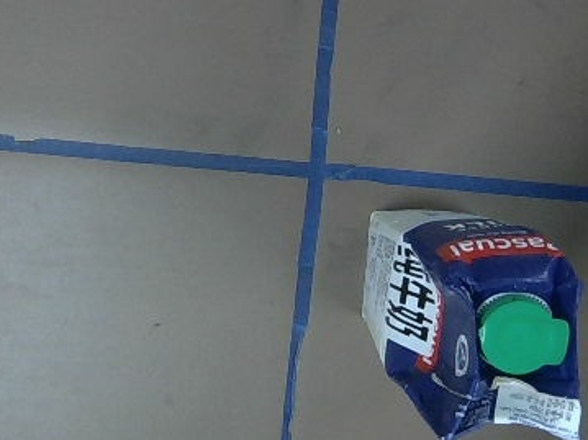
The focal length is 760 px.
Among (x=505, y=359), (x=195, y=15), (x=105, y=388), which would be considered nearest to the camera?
(x=505, y=359)

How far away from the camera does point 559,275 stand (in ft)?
1.028

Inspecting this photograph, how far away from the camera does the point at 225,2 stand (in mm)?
469

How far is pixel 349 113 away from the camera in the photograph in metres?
0.479

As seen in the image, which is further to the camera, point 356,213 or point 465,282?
point 356,213

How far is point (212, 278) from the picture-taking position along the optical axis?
1.619 feet

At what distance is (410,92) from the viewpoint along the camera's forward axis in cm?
47.8

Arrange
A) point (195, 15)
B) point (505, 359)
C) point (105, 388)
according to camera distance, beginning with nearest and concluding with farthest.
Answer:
point (505, 359), point (195, 15), point (105, 388)

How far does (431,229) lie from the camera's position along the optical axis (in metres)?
0.366

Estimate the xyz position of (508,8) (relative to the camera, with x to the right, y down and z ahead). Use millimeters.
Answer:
(134, -132, 471)

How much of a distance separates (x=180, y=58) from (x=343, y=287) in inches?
7.03

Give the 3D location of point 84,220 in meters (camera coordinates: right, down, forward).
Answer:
(-0.134, 0.000, 0.487)

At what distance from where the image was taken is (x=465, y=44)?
1.554 ft

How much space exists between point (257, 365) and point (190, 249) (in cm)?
8.9

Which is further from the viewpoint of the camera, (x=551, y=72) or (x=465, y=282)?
(x=551, y=72)

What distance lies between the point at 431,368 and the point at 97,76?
0.276 meters

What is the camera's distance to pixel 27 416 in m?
0.505

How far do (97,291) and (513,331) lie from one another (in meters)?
0.289

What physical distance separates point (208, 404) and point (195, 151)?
0.554 feet

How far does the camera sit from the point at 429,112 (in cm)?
48.0

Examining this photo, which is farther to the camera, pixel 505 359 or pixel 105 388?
pixel 105 388

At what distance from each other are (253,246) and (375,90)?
0.126 metres

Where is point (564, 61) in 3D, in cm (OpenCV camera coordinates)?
(17.1, -10.0, 47.6)
